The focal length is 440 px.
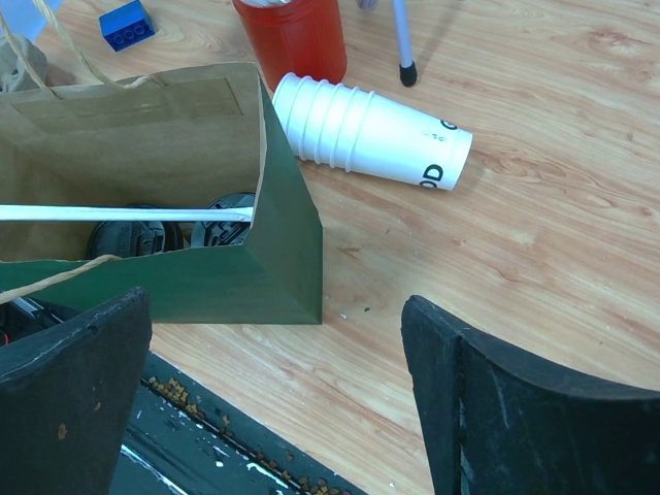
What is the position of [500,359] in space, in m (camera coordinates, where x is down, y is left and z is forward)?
(0.022, -0.033, 0.089)

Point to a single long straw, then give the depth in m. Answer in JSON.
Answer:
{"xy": [66, 213], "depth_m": 0.290}

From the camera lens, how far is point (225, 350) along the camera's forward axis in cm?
47.4

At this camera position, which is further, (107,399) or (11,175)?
(11,175)

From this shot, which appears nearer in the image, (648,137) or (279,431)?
(279,431)

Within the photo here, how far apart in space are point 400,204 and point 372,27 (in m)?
0.24

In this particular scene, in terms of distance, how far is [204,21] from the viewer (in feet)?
1.99

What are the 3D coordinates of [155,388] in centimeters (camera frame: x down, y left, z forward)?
(15.8, 19.6, 48.1)

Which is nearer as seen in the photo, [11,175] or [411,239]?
[11,175]

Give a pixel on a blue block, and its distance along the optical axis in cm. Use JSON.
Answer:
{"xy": [126, 23], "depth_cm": 58.3}

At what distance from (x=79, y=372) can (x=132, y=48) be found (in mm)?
646

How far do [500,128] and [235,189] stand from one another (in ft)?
1.01

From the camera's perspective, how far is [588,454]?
0.191 feet

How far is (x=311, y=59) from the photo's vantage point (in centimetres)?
48.2

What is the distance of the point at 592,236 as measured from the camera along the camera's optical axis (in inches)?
18.21

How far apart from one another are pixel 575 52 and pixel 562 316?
0.30m

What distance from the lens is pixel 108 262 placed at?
24.1cm

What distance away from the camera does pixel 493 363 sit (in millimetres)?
87

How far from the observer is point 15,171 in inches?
12.30

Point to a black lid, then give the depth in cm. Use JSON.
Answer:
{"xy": [133, 235], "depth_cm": 38.2}
